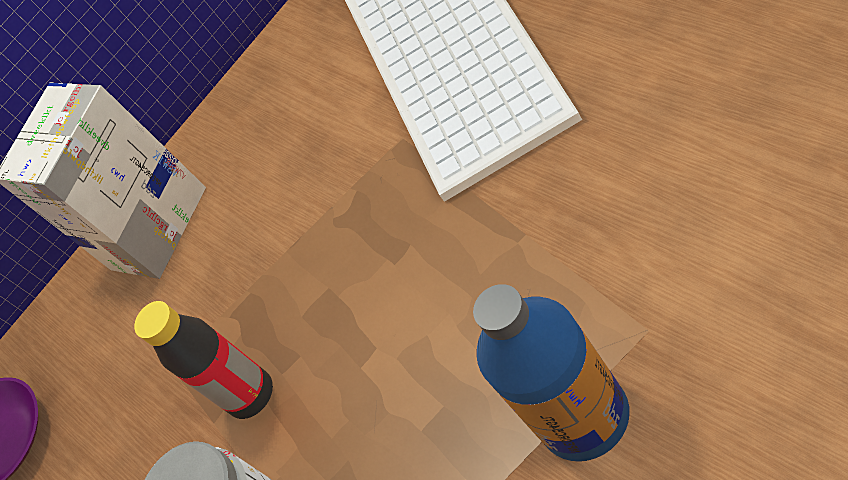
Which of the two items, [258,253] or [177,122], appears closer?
[258,253]

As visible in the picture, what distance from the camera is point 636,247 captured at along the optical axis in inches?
32.76

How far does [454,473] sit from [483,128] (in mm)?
291

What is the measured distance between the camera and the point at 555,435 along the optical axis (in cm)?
72.8

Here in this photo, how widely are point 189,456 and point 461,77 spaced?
0.410 metres

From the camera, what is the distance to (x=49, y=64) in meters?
1.225

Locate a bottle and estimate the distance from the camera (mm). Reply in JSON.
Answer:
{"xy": [549, 373], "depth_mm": 671}

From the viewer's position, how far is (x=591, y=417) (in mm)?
720

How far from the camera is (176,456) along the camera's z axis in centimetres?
74.4

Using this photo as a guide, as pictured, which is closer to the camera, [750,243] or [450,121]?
[750,243]

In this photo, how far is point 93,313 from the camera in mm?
1040

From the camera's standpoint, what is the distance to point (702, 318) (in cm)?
78.0

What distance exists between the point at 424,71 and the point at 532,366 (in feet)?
1.319

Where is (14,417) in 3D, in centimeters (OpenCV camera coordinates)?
(-36.5, 15.8, 100.8)

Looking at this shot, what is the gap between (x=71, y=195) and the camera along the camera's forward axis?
0.931 meters

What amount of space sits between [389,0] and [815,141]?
43.1cm

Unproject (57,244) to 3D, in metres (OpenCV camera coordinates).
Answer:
(-0.427, 0.005, 1.319)
